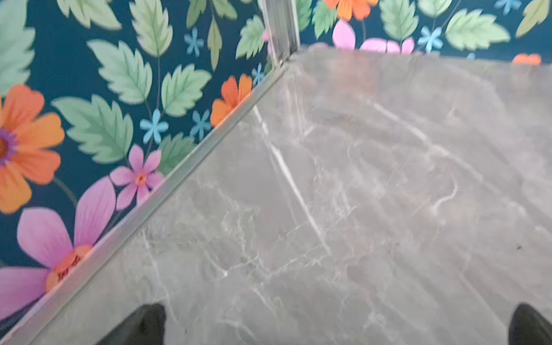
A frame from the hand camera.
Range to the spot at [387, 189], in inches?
10.7

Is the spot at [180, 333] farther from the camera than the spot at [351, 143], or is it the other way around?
spot at [351, 143]

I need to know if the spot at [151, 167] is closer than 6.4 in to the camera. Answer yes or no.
no

